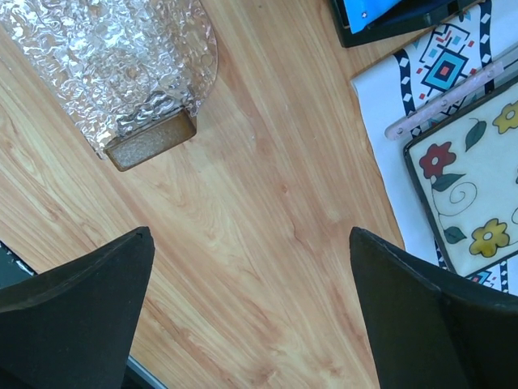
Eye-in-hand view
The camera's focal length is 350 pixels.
**Relative to my fingertips, how far to the side is the patterned cloth at [426, 68]? Answer in centimetres. Just the number. Count right as positive.**
16.0

**How much lateral travel brings the tool tip in line with the square floral plate at [504, 162]? Answer in centimetres. Just the number. Positive means right.**
26.9

**Ignoring left-right and up-down, how far ahead of the fingers along the approach axis is the square floral plate at [504, 162]? Answer in centimetres. Just the number.**
17.3

